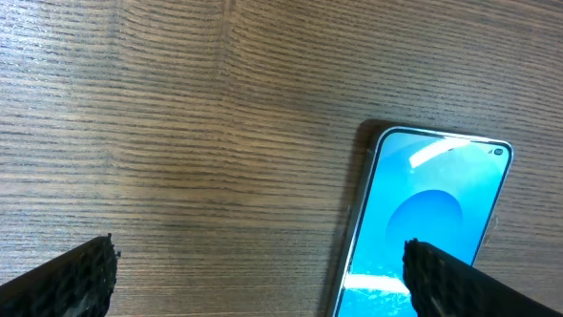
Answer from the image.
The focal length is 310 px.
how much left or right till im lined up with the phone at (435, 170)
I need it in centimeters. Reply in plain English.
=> Relative to the jaws, the side-to-side position of the phone at (435, 170) is 7.6 centimeters right.
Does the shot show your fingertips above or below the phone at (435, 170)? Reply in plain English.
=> The fingertips appear below the phone at (435, 170) in the shot.
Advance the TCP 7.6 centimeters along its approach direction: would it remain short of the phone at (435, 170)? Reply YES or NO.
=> NO.
